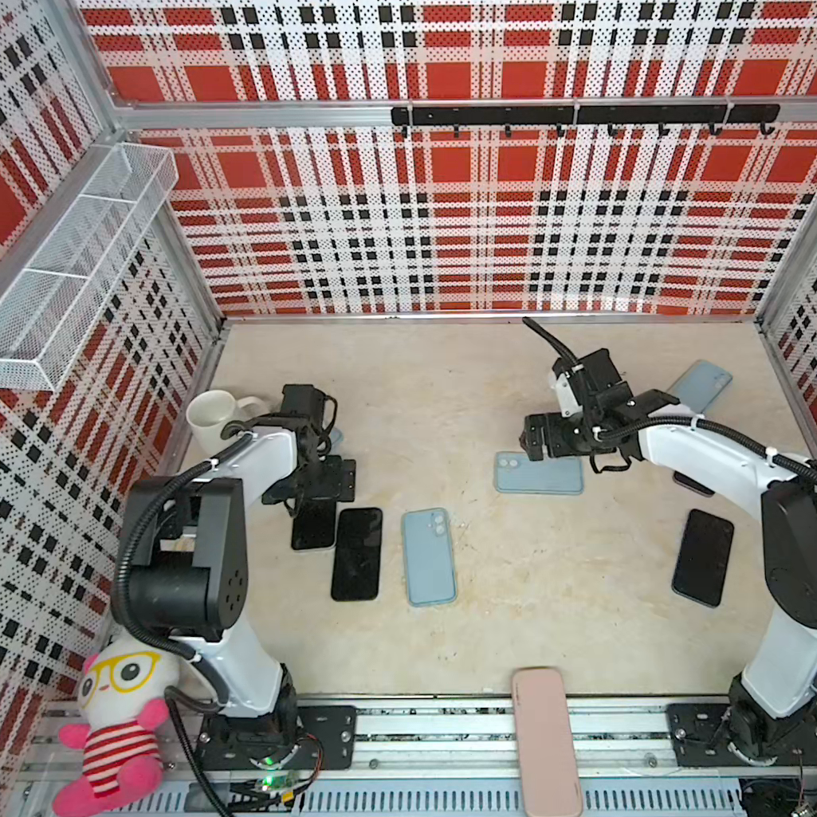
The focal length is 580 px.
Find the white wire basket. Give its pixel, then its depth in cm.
(26, 339), 69.5 cm
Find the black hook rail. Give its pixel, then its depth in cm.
(712, 116), 89.7 cm
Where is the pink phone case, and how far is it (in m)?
(546, 751), 0.724 m
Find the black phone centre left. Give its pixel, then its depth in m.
(359, 530), 0.929 m
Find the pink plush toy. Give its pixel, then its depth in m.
(117, 740), 0.696 m
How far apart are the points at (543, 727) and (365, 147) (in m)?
0.901
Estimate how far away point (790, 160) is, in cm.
99.8
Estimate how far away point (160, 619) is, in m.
0.477
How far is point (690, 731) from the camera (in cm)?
74.5
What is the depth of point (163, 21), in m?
0.822
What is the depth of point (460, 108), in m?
0.893
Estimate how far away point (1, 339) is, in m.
0.669
